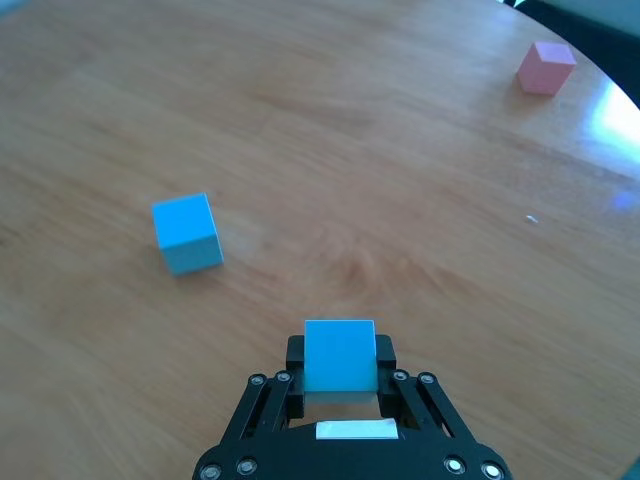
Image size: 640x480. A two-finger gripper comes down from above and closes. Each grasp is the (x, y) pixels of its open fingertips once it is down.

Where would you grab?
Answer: [[145, 254], [235, 231]]

